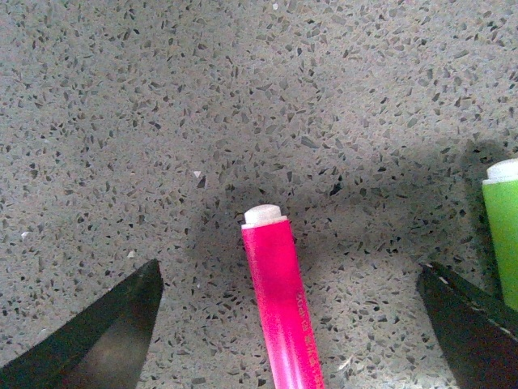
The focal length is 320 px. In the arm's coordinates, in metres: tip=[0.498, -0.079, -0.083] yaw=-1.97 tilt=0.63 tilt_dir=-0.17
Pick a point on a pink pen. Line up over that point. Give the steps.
Pink pen: at (281, 300)
Spot straight below the gripper: (285, 269)
Gap right in the image ~ -0.001 m
Gap up in the image ~ -0.009 m
Image right, in the arm's axes = (cos(yaw), sin(yaw)) = (cos(-1.97), sin(-1.97)) = (-0.389, -0.921)
Image up, in the arm's axes = (-sin(yaw), cos(yaw)) = (0.921, -0.389)
Move = gap right * image right + gap up * image up = -0.001 * (-0.389, -0.921) + (-0.009) * (0.921, -0.389) = (-0.008, 0.004) m
Target = tip + move = (0.498, -0.079) + (-0.008, 0.004) = (0.490, -0.075) m
Distance to move = sqrt((-0.008)**2 + 0.004**2) = 0.009 m
Lined up to begin with (within 0.02 m)? 0.009 < 0.02, so yes
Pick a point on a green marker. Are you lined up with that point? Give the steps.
Green marker: at (506, 235)
Spot straight below the gripper: (285, 269)
Gap right in the image ~ 0.064 m
Gap up in the image ~ 0.013 m
Image right, in the arm's axes = (cos(yaw), sin(yaw)) = (cos(-1.97), sin(-1.97)) = (-0.389, -0.921)
Image up, in the arm's axes = (-sin(yaw), cos(yaw)) = (0.921, -0.389)
Move = gap right * image right + gap up * image up = 0.064 * (-0.389, -0.921) + 0.013 * (0.921, -0.389) = (-0.013, -0.064) m
Target = tip + move = (0.498, -0.079) + (-0.013, -0.064) = (0.485, -0.143) m
Distance to move = sqrt((-0.013)**2 + (-0.064)**2) = 0.065 m
Lined up (within 0.02 m)? 0.065 >= 0.02, so no
